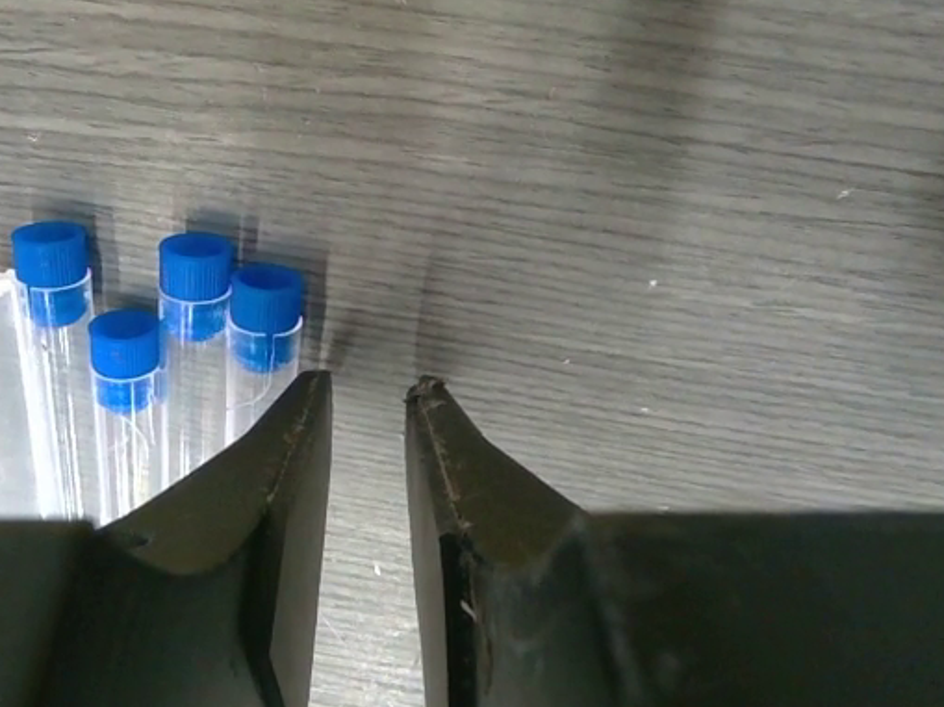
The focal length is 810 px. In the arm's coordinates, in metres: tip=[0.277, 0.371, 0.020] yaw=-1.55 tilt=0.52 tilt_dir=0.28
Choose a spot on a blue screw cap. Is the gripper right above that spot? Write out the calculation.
Blue screw cap: pixel (47, 240)
Where the gripper would land: (368, 378)
Error right in the image ≈ -0.054 m
Error up in the image ≈ 0.029 m
Image right, in the arm's axes = (cos(yaw), sin(yaw)) = (cos(-1.55), sin(-1.55)) = (0.021, -1.000)
Image up, in the arm's axes = (-sin(yaw), cos(yaw)) = (1.000, 0.021)
Move = error right × image right + error up × image up = -0.054 × (0.021, -1.000) + 0.029 × (1.000, 0.021) = (0.028, 0.055) m
Target = tip + move = (0.277, 0.371) + (0.028, 0.055) = (0.305, 0.426) m
Length of the move = √(0.028² + 0.055²) = 0.062 m
Lined up (within 0.02 m)? 0.062 ≥ 0.02, so no
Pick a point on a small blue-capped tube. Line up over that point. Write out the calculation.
Small blue-capped tube: pixel (266, 284)
Where the gripper would land: (368, 378)
Error right in the image ≈ -0.016 m
Error up in the image ≈ 0.023 m
Image right, in the arm's axes = (cos(yaw), sin(yaw)) = (cos(-1.55), sin(-1.55)) = (0.021, -1.000)
Image up, in the arm's axes = (-sin(yaw), cos(yaw)) = (1.000, 0.021)
Move = error right × image right + error up × image up = -0.016 × (0.021, -1.000) + 0.023 × (1.000, 0.021) = (0.023, 0.016) m
Target = tip + move = (0.277, 0.371) + (0.023, 0.016) = (0.300, 0.387) m
Length of the move = √(0.023² + 0.016²) = 0.028 m
Lined up already (within 0.02 m)? 0.028 ≥ 0.02, so no
